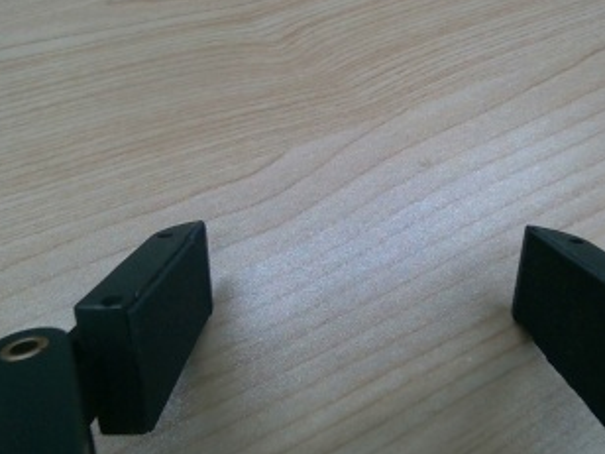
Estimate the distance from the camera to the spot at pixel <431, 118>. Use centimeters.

~13.7 cm

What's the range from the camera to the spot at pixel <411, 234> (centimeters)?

~11.9 cm

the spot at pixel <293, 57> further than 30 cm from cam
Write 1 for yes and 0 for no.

0

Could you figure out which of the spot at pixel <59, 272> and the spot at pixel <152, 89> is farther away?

the spot at pixel <152, 89>

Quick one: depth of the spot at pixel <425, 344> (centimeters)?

~10.5 cm

